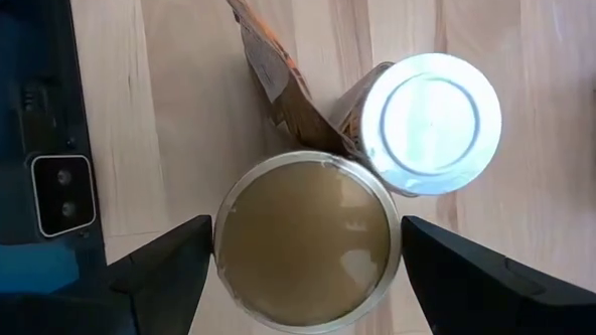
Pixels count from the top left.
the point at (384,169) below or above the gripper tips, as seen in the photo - Above.
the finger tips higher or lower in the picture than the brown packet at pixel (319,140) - Lower.
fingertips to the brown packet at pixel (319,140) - Right by 0.005 m, up by 0.026 m, forward by 0.015 m.
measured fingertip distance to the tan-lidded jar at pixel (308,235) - 0.011 m.
